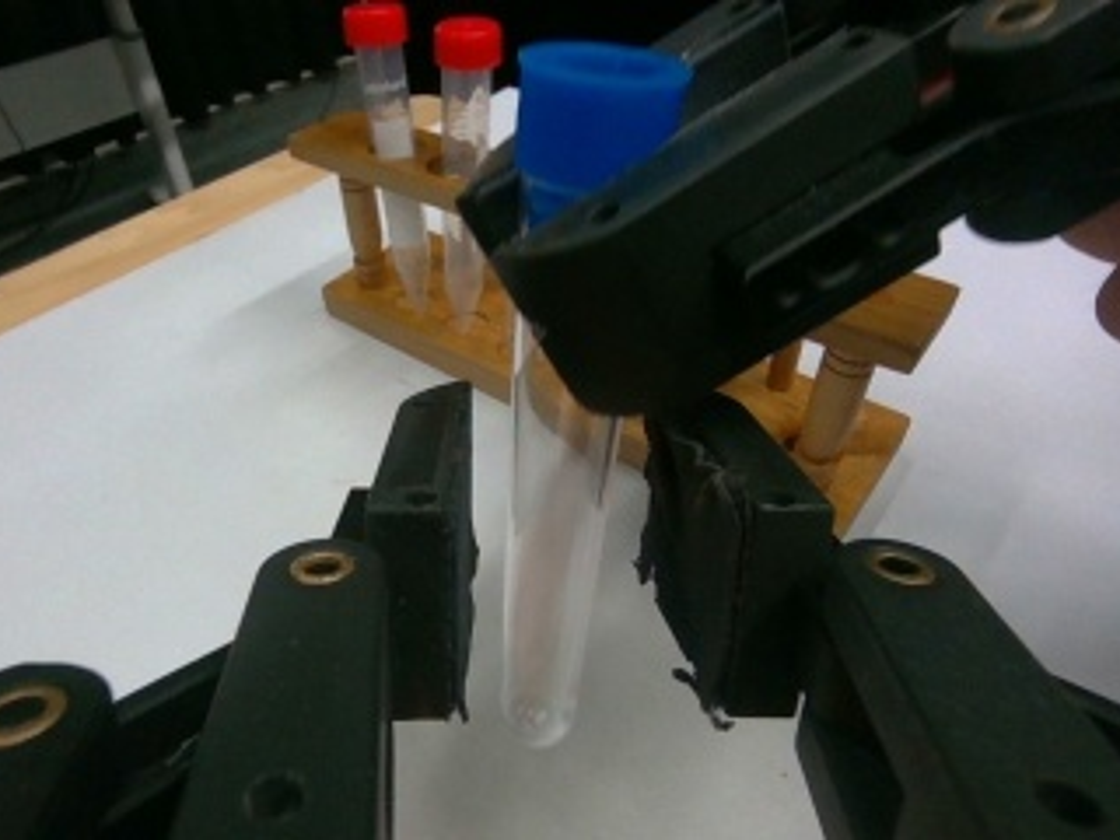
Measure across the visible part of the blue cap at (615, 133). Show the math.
True span ~ 1.5 cm
Opposite edges: (519, 133), (670, 133)
Span in pixels = 670 - 519 = 151 px
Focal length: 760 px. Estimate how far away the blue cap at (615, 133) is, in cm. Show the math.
Depth = focal length * true span / span in pixels = 760 * 1.5 / 151 = 7.5 cm
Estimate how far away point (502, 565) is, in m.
0.248
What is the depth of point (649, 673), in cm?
21.8
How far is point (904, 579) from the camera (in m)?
0.068
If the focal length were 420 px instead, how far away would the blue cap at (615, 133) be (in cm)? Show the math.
Depth = focal length * true span / span in pixels = 420 * 1.5 / 151 = 4.2 cm
